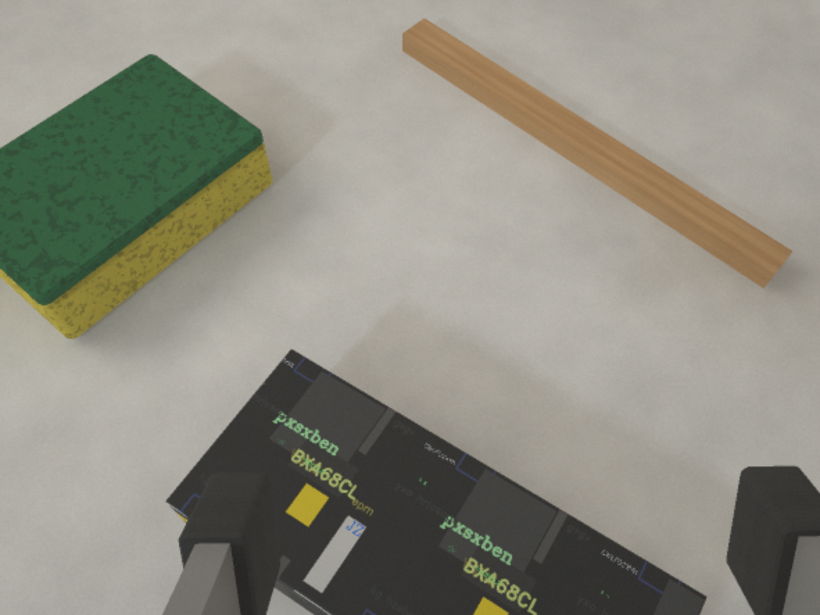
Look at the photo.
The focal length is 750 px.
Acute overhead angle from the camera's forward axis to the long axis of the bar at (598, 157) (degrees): 48
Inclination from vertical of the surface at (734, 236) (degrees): 90
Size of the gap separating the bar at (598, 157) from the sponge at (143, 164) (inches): 3.8
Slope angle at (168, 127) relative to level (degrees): 0
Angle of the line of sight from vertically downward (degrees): 31
